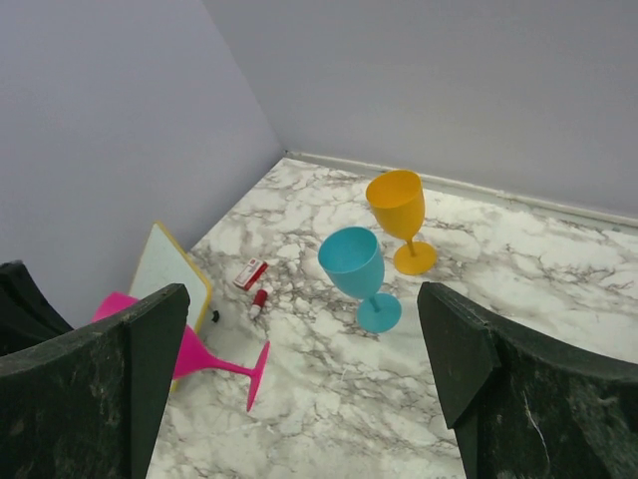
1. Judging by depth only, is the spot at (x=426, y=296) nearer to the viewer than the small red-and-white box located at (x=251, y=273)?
Yes.
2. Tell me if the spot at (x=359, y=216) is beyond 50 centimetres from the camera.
Yes.
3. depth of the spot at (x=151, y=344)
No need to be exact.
12 centimetres.
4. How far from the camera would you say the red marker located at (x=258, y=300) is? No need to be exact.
73 centimetres.
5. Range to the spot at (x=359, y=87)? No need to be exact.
76 centimetres.
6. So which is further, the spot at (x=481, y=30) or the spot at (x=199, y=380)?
The spot at (x=199, y=380).
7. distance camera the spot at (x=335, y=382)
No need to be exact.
59 centimetres.
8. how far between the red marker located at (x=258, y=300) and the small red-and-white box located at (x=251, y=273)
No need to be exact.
8 centimetres.
